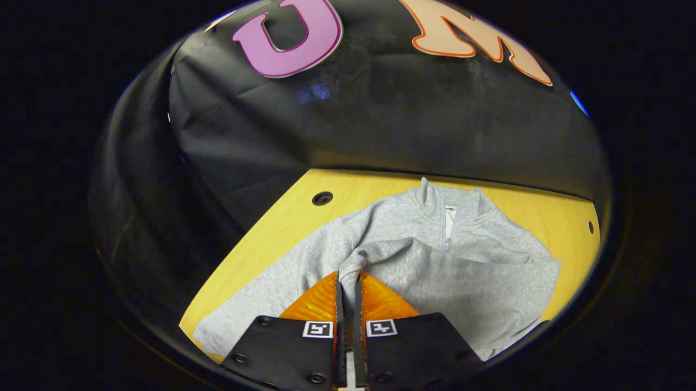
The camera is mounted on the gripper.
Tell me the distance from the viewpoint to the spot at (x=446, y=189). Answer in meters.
0.362 m
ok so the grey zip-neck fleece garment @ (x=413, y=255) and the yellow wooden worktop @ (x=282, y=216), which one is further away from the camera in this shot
The yellow wooden worktop
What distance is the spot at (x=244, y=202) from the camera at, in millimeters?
621 mm
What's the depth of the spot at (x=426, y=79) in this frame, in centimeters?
23.1 cm
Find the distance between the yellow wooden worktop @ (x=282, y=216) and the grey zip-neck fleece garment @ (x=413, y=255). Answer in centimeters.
33.7 cm
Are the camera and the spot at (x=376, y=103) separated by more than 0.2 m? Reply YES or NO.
YES
